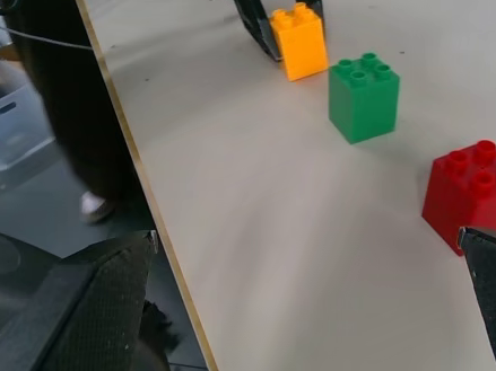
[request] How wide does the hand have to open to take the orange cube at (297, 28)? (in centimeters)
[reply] 3.3 centimeters
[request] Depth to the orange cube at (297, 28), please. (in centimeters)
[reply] 30.5 centimeters
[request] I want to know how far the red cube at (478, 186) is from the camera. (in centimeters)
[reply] 18.5 centimeters
